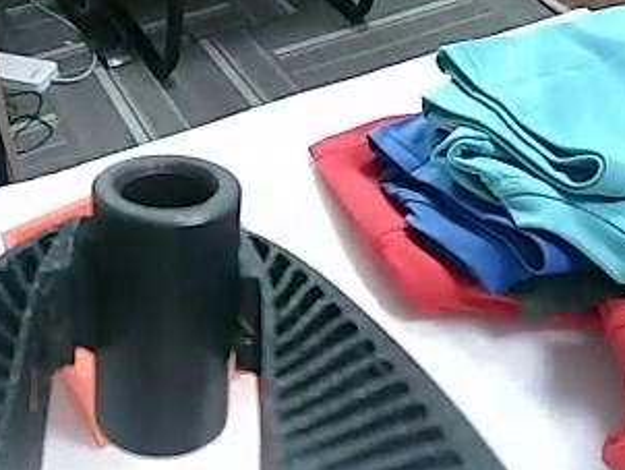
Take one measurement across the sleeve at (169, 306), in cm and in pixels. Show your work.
Real size ≈ 2.0 cm
Edge pixels: (96, 302), (239, 310)
Apparent size = sqrt((239 - 96)^2 + (310 - 302)^2) = 143 px
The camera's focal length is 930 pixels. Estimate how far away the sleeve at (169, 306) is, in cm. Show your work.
Depth = focal length * real size / apparent size = 930 * 2.0 / 143 = 13.0 cm
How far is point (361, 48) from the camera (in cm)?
173.1
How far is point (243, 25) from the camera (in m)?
1.837
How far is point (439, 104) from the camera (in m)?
0.480
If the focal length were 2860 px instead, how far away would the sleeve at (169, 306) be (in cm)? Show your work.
Depth = focal length * real size / apparent size = 2860 * 2.0 / 143 = 40.0 cm
